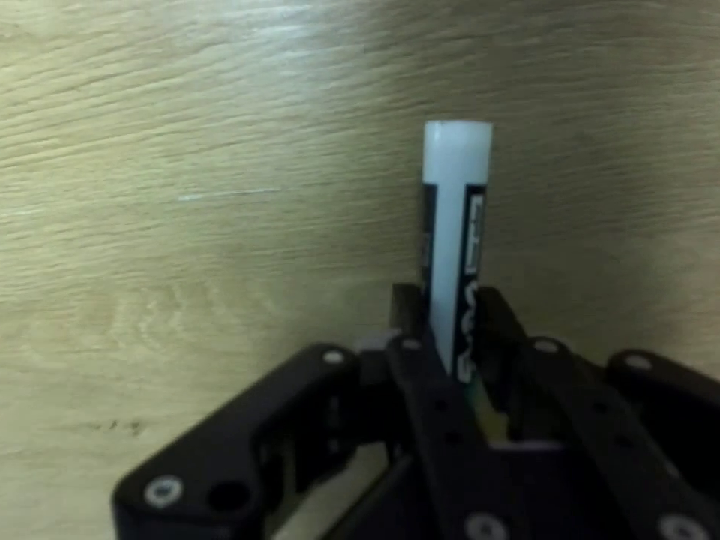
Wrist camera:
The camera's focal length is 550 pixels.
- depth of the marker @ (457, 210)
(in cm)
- Approx. 15.1 cm
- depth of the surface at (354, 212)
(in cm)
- Approx. 24.6 cm
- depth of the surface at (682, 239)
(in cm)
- Approx. 25.7 cm
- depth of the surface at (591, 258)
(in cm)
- Approx. 25.8 cm
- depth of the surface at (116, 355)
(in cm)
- Approx. 26.4 cm
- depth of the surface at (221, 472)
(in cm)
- Approx. 8.6 cm
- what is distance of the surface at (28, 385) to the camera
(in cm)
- Approx. 26.6 cm
